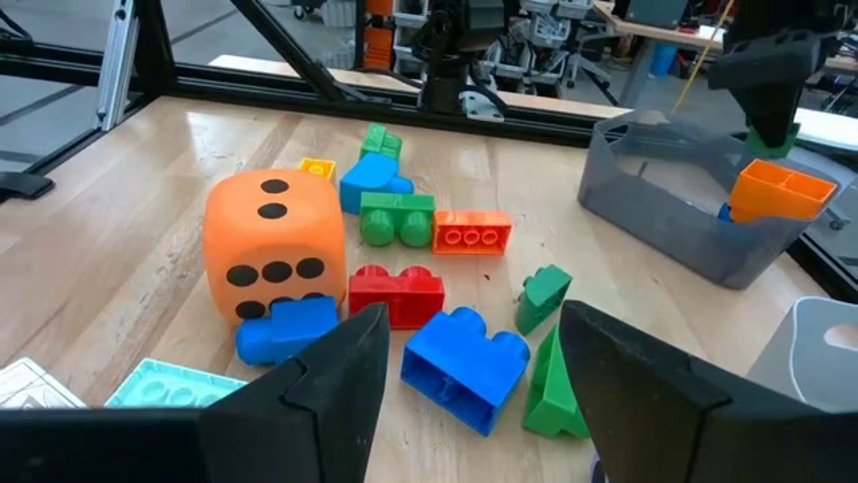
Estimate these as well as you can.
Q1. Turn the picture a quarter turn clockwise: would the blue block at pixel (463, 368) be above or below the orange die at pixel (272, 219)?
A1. below

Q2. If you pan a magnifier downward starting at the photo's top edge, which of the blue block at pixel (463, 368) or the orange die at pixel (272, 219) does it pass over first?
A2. the orange die

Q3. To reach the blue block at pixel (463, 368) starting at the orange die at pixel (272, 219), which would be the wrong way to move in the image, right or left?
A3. left

